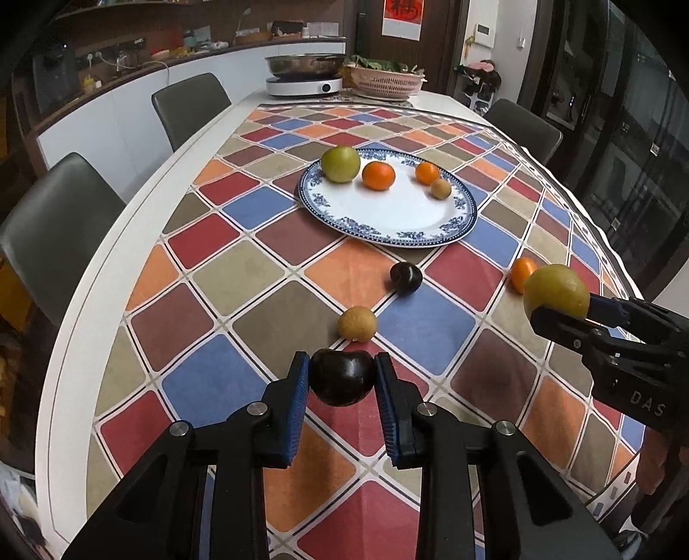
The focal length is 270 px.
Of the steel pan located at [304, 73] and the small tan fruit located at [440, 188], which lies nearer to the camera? The small tan fruit
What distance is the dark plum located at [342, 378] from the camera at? 105 millimetres
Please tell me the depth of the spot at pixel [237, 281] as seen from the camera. 221 millimetres
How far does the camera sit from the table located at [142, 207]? 295 millimetres
